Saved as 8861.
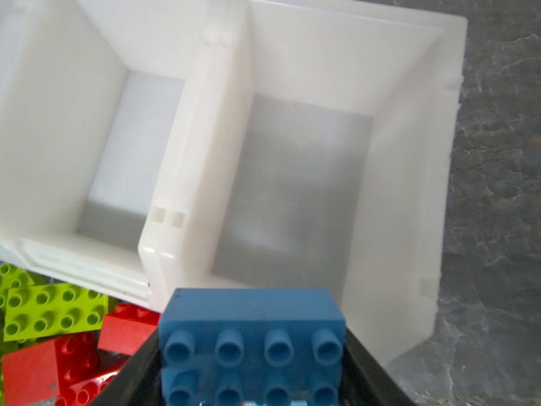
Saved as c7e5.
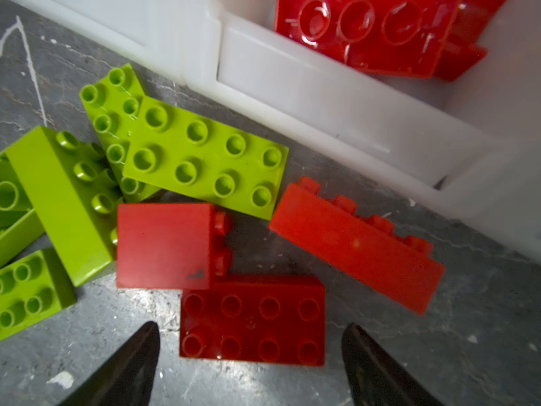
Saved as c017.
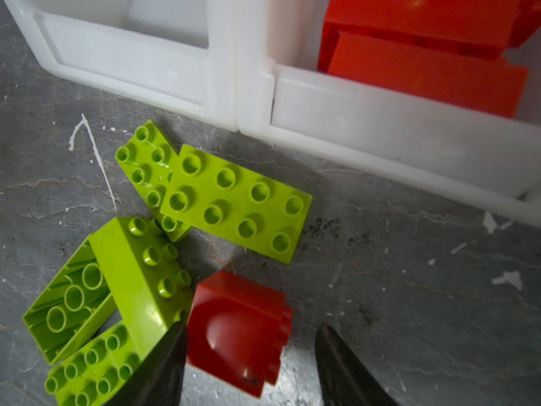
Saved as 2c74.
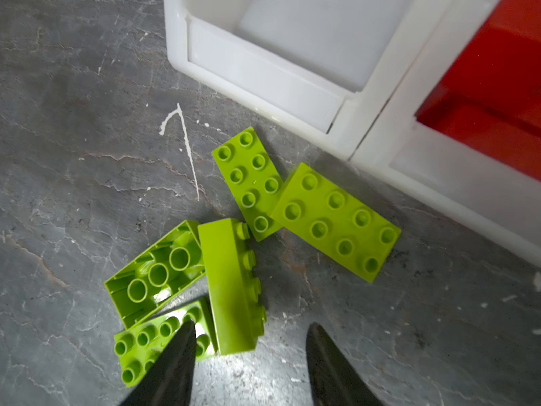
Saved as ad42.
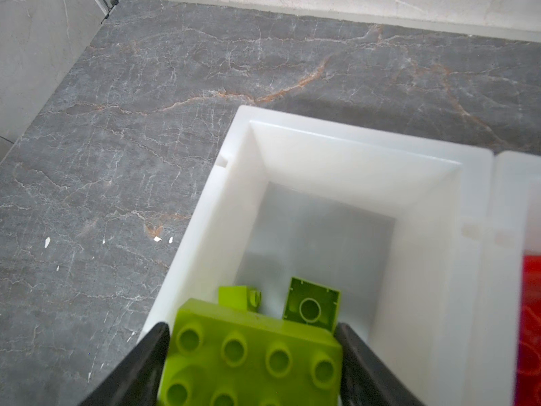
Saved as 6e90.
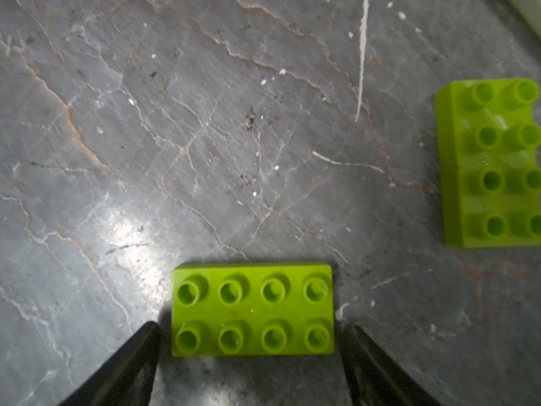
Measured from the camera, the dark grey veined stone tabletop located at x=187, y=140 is 3.9 inches away.
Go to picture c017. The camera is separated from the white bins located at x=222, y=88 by 3.5 inches.
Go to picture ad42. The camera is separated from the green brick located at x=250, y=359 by 2.9 inches.
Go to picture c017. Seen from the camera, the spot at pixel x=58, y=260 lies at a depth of 5.6 inches.
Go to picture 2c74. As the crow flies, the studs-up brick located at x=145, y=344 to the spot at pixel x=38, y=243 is 4.6 inches.
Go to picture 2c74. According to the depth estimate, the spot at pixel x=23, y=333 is 6.1 inches from the camera.
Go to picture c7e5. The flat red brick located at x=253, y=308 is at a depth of 3.8 inches.
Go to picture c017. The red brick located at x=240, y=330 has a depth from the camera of 3.6 inches.
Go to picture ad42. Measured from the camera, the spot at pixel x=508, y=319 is 3.3 inches away.
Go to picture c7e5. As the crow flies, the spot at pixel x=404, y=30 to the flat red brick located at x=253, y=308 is 4.6 inches.
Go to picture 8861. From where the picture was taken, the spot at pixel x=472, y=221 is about 7.1 inches away.
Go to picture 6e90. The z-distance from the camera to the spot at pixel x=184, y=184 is 3.9 inches.
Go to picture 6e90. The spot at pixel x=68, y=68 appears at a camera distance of 3.9 inches.
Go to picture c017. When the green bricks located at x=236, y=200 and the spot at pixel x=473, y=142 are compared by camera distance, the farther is the green bricks located at x=236, y=200.
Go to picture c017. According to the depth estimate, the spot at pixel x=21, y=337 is 5.6 inches from the camera.
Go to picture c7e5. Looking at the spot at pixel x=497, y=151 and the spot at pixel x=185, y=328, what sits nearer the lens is the spot at pixel x=497, y=151.
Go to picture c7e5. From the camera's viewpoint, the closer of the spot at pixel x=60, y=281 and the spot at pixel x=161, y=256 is the spot at pixel x=161, y=256.
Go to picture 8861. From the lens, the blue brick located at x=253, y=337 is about 2.5 inches away.
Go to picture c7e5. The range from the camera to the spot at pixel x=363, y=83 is 3.1 inches.
